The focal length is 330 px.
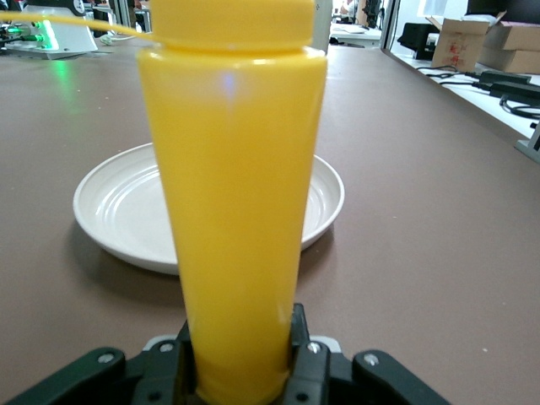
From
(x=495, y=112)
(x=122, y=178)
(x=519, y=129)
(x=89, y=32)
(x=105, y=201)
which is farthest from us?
(x=89, y=32)

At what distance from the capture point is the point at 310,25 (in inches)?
2.87

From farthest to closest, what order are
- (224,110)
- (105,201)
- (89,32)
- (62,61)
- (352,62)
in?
(352,62) → (89,32) → (62,61) → (105,201) → (224,110)

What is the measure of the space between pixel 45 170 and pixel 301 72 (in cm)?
33.0

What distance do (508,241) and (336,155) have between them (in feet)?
0.619

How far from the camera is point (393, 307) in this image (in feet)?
0.617

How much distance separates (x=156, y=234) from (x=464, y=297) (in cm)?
20.0

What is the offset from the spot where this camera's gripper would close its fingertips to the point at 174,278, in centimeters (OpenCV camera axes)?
(-4.9, -1.4, 3.5)

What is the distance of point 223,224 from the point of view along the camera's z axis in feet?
0.278

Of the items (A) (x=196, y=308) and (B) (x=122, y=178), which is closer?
(A) (x=196, y=308)

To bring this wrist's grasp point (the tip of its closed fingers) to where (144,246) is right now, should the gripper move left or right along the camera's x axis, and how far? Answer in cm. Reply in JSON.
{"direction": "left", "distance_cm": 7.0}

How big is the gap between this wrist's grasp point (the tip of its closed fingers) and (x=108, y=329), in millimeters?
73

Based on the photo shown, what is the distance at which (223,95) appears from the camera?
0.068 meters

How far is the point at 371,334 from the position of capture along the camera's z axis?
172 mm

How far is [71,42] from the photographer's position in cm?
86.1

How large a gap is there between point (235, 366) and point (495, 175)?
36.3 centimetres

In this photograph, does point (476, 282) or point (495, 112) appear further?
point (495, 112)

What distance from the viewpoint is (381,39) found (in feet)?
4.529

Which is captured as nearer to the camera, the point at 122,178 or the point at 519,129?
the point at 122,178

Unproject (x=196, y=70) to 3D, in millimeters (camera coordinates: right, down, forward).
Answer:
(-16, -27, 67)

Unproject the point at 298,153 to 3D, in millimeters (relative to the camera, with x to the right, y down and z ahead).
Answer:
(7, -13, 82)

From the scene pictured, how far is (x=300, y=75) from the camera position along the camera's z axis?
72mm

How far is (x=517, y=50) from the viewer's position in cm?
91.8

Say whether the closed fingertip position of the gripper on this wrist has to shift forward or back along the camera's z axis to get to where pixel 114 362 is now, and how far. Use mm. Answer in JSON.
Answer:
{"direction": "back", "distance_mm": 58}

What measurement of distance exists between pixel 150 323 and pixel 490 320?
189 mm

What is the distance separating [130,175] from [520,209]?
34.8 centimetres

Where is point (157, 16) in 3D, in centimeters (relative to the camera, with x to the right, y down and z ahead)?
(-2.4, -3.9, 6.7)
